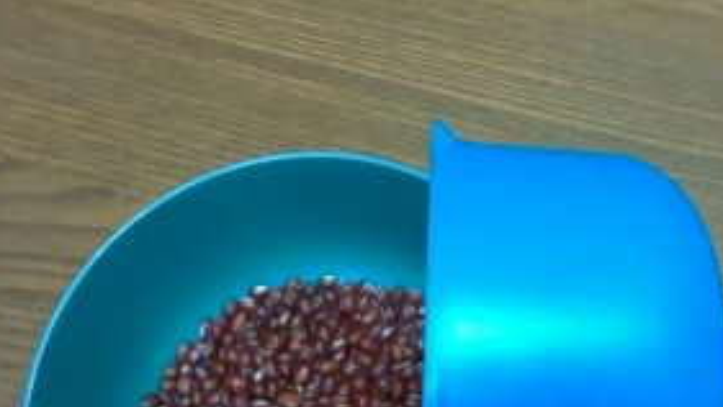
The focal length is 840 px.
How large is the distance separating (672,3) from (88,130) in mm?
297

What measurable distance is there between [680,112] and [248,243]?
22.2cm

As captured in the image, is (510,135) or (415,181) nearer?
(415,181)

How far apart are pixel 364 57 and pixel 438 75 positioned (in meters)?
0.038

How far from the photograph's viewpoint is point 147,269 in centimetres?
29.1

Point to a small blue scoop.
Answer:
[572,369]

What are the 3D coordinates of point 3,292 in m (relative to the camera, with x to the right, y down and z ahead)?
(-0.156, 0.040, 0.383)

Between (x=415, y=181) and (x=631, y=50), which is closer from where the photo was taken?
(x=415, y=181)

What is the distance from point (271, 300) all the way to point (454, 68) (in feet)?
0.533

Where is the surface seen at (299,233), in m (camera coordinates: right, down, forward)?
(-0.022, 0.011, 0.313)

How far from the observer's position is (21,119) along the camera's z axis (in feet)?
1.386

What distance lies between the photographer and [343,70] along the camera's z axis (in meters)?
0.421

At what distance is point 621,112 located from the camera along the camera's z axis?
1.310ft

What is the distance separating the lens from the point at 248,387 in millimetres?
300

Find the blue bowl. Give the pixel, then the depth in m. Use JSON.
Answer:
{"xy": [81, 369], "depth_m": 0.278}

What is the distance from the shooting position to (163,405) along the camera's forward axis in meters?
0.305

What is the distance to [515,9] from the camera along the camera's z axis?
1.410ft

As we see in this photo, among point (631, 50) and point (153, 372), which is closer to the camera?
point (153, 372)

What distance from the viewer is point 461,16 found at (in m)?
0.430
